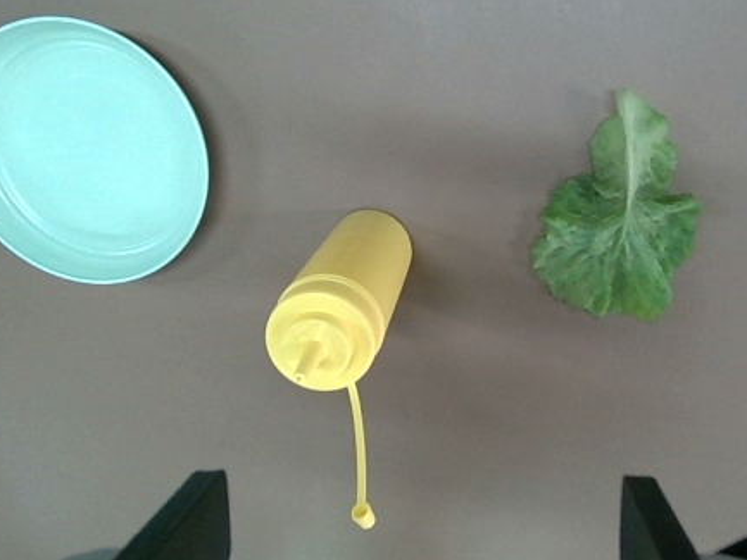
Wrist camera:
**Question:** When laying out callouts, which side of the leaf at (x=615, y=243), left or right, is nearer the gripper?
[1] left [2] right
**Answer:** [1] left

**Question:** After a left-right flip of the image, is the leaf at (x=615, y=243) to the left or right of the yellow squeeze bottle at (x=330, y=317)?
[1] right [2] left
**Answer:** [2] left

